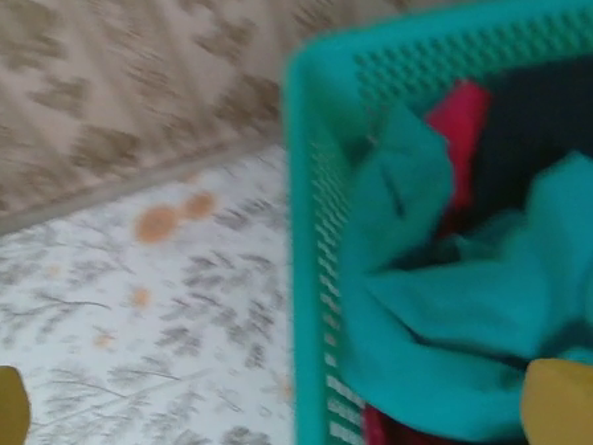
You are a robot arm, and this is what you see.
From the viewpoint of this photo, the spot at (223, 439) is 33.4 centimeters away.
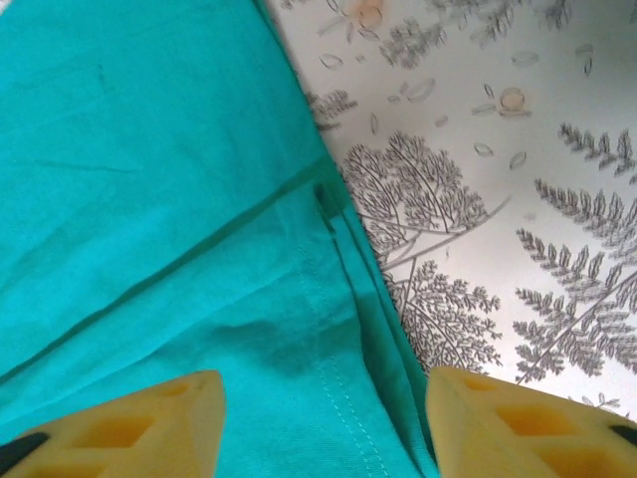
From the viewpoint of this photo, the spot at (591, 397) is 13.1 centimeters away.
